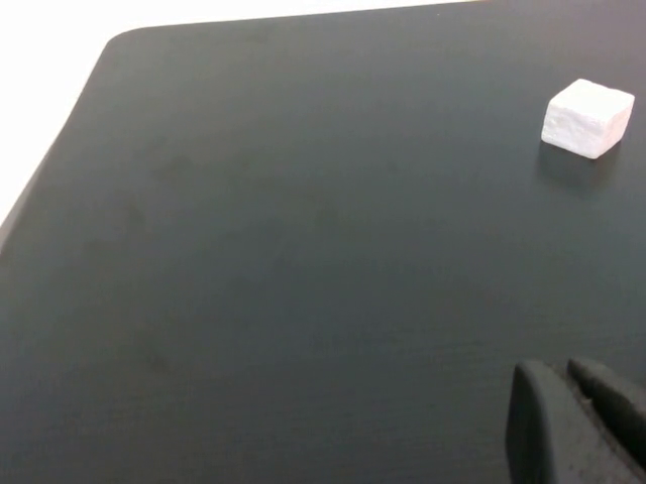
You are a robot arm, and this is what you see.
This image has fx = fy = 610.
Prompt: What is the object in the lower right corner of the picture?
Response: It is the dark tip of a gripper.

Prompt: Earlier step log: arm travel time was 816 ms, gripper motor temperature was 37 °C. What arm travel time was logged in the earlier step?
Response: 816 ms

Prompt: distance the white cube located at (587, 118) and the spot at pixel (573, 249)
Measure in cm.
Response: 9.5 cm

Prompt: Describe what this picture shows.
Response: A small white cube sits on a dark tabletop, with part of a dark gripper visible at the edge and a bright white background beyond the table.

